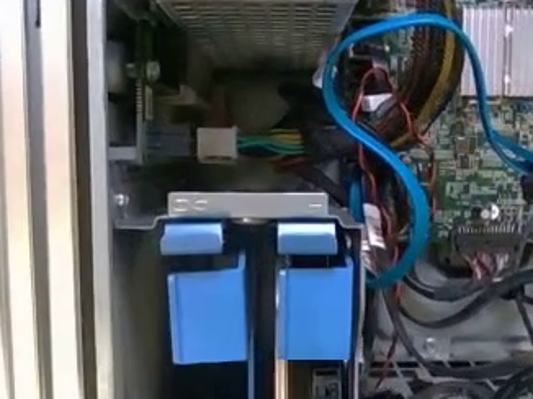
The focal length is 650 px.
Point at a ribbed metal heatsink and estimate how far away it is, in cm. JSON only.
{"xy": [507, 49], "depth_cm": 30.3}
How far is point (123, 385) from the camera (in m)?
0.189
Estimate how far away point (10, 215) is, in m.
0.324
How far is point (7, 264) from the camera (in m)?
0.326
